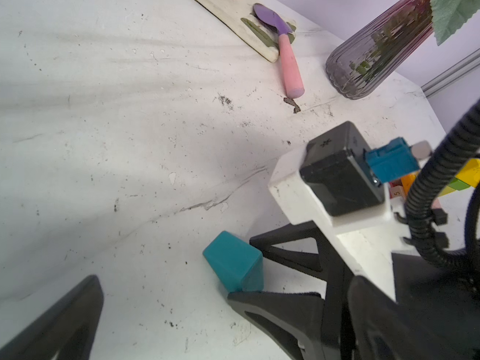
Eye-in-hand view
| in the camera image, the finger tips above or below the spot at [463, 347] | Above |
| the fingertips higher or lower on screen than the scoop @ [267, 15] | Lower |
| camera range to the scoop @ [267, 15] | 0.411 m |
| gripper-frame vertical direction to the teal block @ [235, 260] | Down |
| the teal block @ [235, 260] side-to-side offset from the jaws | Right 0.008 m |
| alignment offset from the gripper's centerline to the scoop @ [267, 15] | Right 0.071 m, then up 0.091 m |
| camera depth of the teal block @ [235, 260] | 0.197 m |
